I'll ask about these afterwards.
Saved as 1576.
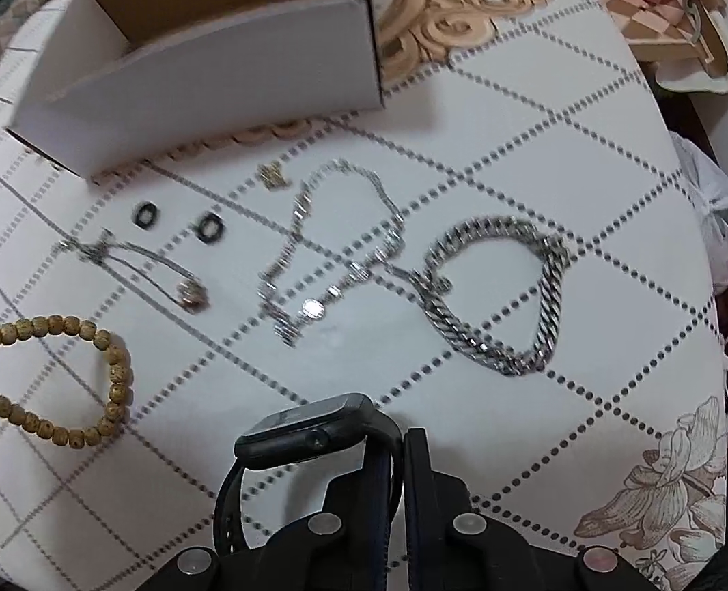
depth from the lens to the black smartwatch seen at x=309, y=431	0.105 m
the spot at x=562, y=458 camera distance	0.145 m
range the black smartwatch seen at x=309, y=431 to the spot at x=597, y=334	0.123 m
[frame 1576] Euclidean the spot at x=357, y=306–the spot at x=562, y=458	0.104 m
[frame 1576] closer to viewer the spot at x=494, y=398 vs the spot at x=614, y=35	The spot at x=494, y=398
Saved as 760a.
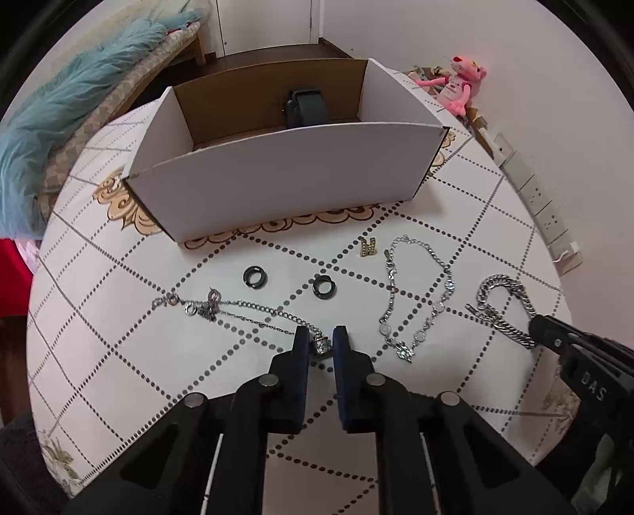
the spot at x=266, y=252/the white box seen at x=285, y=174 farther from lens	The spot at x=266, y=252
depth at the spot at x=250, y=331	0.132 m
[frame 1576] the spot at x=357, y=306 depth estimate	0.170 m
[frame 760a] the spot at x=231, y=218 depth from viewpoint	0.144 m
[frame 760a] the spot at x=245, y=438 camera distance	0.048 m
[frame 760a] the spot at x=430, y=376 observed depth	0.124 m
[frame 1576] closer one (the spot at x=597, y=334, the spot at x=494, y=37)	The spot at x=597, y=334
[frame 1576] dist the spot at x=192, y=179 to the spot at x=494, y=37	0.177 m
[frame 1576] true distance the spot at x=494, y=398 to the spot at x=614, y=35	0.229 m
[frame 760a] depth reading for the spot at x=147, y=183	0.095 m
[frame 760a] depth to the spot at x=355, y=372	0.081 m
